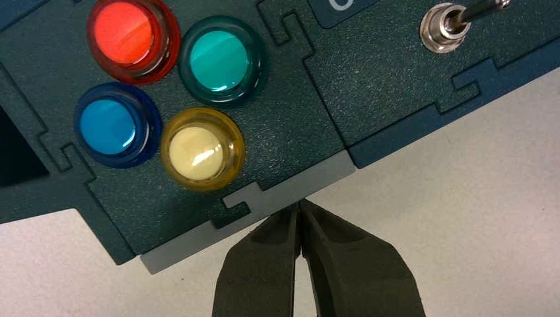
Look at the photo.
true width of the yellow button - 3 cm
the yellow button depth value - 11 cm
